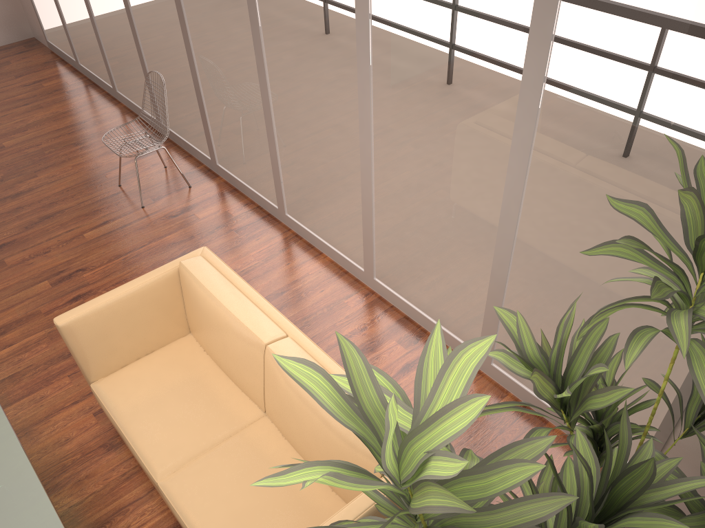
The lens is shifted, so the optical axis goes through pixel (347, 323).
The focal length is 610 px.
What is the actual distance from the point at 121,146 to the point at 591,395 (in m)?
4.27

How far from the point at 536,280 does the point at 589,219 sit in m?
0.47

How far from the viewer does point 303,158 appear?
404 centimetres

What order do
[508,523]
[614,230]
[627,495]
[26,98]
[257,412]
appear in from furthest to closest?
[26,98], [257,412], [614,230], [627,495], [508,523]

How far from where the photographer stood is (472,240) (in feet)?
10.2

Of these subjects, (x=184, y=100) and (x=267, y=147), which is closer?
(x=267, y=147)

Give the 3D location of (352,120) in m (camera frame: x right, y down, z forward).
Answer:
(0.03, -1.14, 3.41)

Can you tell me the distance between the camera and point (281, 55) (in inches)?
144

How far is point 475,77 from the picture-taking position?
2588mm

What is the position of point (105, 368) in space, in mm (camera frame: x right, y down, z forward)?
(-1266, 236, 3173)

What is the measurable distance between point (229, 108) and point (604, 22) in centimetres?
310

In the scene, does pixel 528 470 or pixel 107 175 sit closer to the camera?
pixel 528 470

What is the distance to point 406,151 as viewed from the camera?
3.18 m

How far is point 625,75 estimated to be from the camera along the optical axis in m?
2.08

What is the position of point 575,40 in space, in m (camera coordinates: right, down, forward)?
(0.81, -1.00, 2.16)

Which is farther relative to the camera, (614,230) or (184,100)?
(184,100)

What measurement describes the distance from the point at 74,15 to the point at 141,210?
2.84 meters

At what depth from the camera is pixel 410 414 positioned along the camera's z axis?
1.22 metres

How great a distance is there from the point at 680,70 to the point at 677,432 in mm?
1535

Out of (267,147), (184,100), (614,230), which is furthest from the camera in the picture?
(184,100)

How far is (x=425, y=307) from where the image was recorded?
376cm

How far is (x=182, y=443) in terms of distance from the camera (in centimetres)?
285

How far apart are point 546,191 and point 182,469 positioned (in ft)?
6.63
